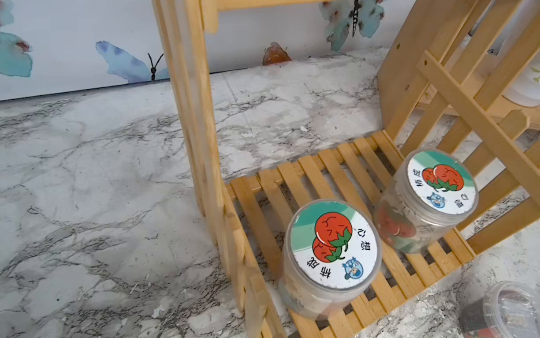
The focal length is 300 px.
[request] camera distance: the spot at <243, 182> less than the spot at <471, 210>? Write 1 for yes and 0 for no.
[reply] 0
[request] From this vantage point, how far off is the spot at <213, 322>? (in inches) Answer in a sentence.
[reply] It's about 11.6 inches away.
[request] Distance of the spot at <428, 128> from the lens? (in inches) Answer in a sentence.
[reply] I'd say 14.3 inches.
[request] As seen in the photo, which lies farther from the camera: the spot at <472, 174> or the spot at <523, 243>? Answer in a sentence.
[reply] I'd go with the spot at <523, 243>.
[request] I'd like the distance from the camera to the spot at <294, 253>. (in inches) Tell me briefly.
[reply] Depth: 9.0 inches.
